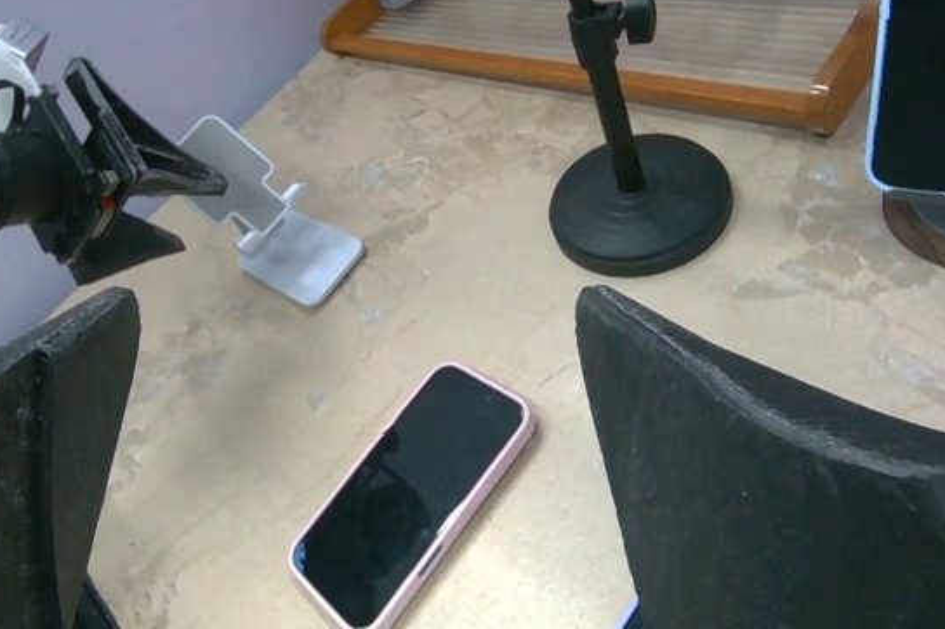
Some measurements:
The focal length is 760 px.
On which side of the pink-cased phone at 461,516, right or left as the camera sees it, should a brace go so it doesn't tip when the gripper pushes it sideways? -> right
If the black clamp stand at 645,195 were pushed a little toward the left edge of the frame, would it get farther from the centre? -> no
Which half of the frame is the worse place to drop a tool that must not touch the part of the black clamp stand at 645,195, right or left? -> right
